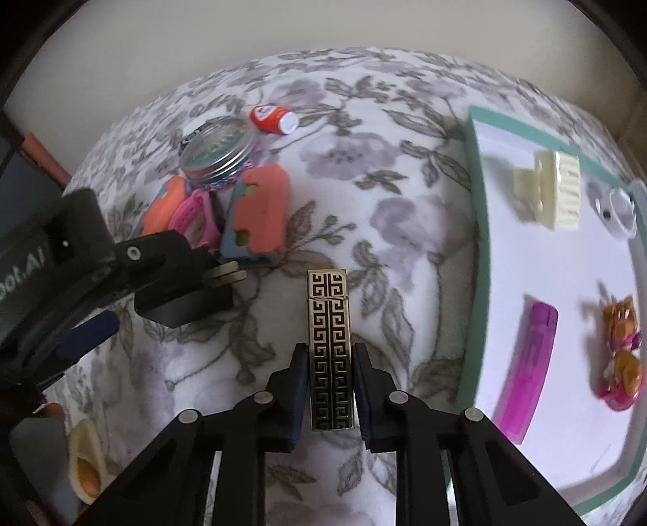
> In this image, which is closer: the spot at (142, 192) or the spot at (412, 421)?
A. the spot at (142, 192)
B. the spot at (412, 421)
B
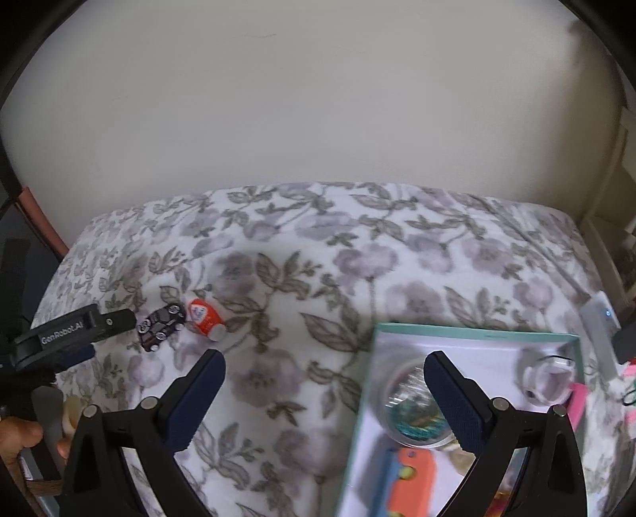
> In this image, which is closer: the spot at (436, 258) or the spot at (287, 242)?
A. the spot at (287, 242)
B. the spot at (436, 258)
B
